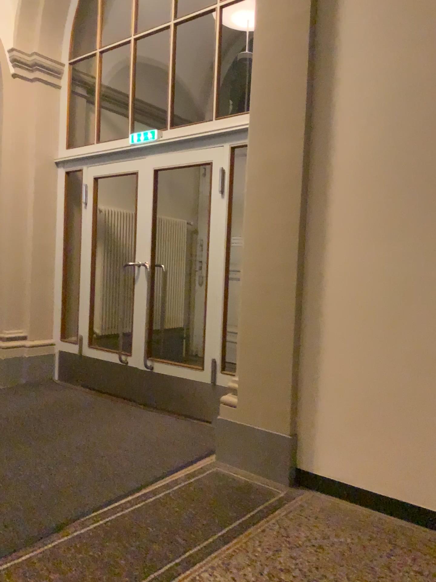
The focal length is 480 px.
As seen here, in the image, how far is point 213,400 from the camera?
3826mm

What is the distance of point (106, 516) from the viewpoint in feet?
7.66

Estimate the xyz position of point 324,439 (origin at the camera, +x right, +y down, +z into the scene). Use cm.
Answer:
(61, 87, 272)

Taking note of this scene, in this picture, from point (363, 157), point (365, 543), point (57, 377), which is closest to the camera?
point (365, 543)

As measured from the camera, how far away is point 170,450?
3186 mm

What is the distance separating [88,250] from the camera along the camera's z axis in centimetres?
473

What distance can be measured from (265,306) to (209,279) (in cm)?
103

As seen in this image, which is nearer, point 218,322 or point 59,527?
point 59,527

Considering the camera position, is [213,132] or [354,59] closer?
[354,59]

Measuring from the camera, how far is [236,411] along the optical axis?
3000 millimetres

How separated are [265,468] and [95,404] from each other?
183 centimetres

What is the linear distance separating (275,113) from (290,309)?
3.76 feet

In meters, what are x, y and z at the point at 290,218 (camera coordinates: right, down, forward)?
(0.42, -0.38, 2.76)

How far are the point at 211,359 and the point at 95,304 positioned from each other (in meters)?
1.53

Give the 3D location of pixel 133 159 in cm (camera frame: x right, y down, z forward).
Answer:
(-74, -112, 431)

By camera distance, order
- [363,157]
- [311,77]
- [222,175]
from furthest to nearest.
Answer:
1. [222,175]
2. [311,77]
3. [363,157]

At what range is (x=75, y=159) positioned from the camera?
191 inches

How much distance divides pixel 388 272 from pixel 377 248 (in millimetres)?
146

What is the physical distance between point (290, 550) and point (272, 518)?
27 centimetres

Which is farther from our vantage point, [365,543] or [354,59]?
[354,59]

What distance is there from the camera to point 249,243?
293 centimetres

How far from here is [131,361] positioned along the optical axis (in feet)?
14.3

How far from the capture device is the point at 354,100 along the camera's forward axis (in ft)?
8.56
